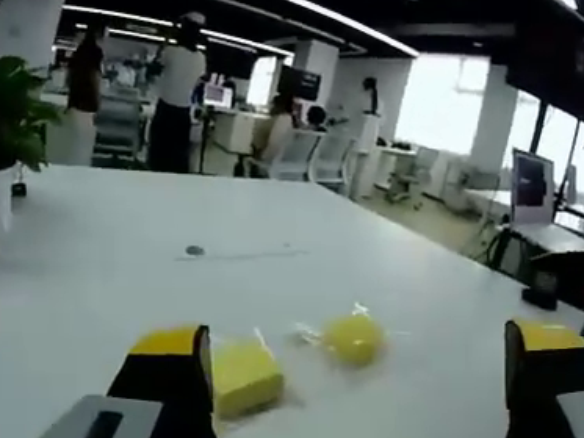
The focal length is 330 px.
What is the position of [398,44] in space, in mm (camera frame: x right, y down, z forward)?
(1804, -3084, 5054)

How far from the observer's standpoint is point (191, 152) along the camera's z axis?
2.900m

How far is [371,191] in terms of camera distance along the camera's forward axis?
4926 mm

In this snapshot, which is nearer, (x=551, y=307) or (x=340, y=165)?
(x=551, y=307)

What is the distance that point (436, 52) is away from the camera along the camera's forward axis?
5.009m

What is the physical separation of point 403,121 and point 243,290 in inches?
226.77

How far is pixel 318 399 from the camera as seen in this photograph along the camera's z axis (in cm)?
34.9

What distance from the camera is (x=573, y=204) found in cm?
142.7

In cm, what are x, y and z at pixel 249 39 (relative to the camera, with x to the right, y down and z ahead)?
(-106.4, -379.3, 640.3)

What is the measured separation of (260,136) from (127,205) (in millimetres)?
2060

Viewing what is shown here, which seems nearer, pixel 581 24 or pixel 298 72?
pixel 581 24

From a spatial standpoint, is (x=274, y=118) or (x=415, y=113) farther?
(x=415, y=113)

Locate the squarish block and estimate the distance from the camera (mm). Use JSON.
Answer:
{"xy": [243, 374], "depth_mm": 323}

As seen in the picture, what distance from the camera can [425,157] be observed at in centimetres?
462.5

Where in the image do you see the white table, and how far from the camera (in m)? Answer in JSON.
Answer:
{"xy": [86, 268], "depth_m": 0.487}

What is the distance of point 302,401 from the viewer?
1.129ft

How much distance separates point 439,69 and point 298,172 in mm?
3904

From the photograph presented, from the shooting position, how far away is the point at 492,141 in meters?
4.255

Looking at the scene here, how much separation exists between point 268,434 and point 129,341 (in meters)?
0.206
